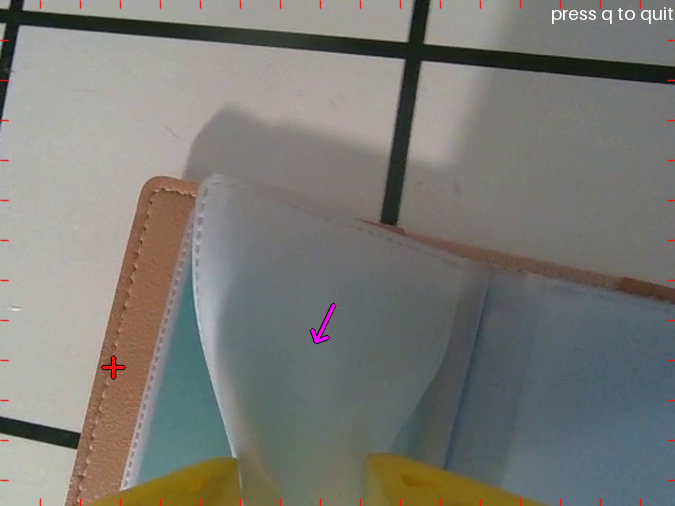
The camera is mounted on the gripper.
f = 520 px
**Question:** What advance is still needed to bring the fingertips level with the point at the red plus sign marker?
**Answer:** Roughly 30 mm ahead of the tips.

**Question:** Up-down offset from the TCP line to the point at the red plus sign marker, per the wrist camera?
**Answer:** You need 5 mm up.

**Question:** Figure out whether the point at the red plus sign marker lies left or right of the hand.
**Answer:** Easy: left.

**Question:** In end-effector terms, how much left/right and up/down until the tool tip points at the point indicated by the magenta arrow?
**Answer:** 4 mm to the right and 14 mm up.

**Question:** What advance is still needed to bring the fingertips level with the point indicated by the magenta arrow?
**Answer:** Approx. 26 mm.

